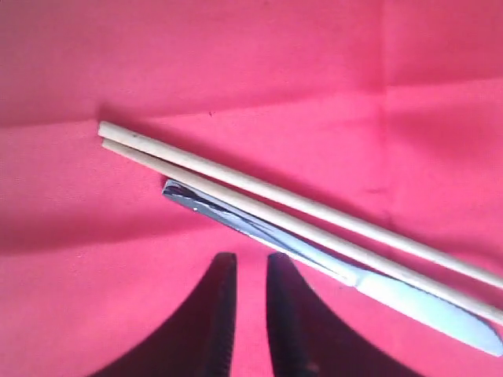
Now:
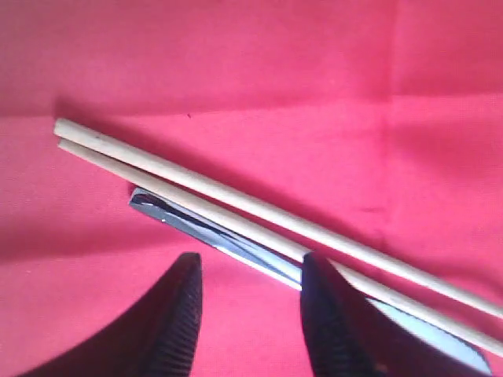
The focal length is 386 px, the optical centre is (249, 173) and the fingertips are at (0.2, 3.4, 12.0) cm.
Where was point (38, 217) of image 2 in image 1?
[86, 208]
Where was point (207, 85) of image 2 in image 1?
[223, 86]
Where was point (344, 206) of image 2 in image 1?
[351, 188]
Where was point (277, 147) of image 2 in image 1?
[288, 138]
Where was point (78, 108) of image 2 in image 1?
[117, 112]
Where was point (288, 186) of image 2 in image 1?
[299, 172]
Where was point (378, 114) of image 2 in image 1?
[375, 104]
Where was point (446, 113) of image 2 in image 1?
[438, 100]
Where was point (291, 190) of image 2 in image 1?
[303, 176]
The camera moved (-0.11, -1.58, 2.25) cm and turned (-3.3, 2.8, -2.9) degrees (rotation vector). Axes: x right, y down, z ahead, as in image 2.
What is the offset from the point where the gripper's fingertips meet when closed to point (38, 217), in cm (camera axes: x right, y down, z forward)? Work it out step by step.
Match in image 1: (86, 208)
Lens distortion: small
With the camera's turn undone = (86, 208) rotated by (3.3, -2.8, 2.9) degrees = (63, 177)
Disparity in y = 177 - 217 = -40 px
Pixels from centre = 177 - 173 = 4 px
Depth = (focal length * move down - pixels from centre * move ahead) / disparity = (386 * (-1.58) - 4 * 2.25) / (-40) = (-609.88 - 9) / (-40) = -618.88 / (-40) = 15.5 cm
Right of the camera = (x - centre x) * depth / focal length = (38 - 249) * 15.5 / 386 = -8.5 cm
Down from the camera = (y - centre y) * depth / focal length = (217 - 173) * 15.5 / 386 = 1.8 cm
From the fingertips = (right, down, depth) - fingertips = (-8.5, 1.8, 15.5) - (0.2, 3.4, 12.0) = (-8.7, -1.6, 3.5) cm
Would the fingertips close on that exact spot? no
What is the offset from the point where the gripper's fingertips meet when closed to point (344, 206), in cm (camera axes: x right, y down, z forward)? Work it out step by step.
Match in image 1: (351, 188)
Lens distortion: small
With the camera's turn undone = (351, 188) rotated by (3.3, -2.8, 2.9) degrees = (331, 170)
Disparity in y = 170 - 206 = -36 px
Pixels from centre = 170 - 173 = -3 px
Depth = (focal length * move down - pixels from centre * move ahead) / disparity = (386 * (-1.58) - (-3) * 2.25) / (-36) = (-609.88 - (-6.75)) / (-36) = -603.13 / (-36) = 16.8 cm
Right of the camera = (x - centre x) * depth / focal length = (344 - 249) * 16.8 / 386 = 4.1 cm
Down from the camera = (y - centre y) * depth / focal length = (206 - 173) * 16.8 / 386 = 1.4 cm
From the fingertips = (right, down, depth) - fingertips = (4.1, 1.4, 16.8) - (0.2, 3.4, 12.0) = (3.9, -2.0, 4.8) cm
Would the fingertips close on that exact spot? no
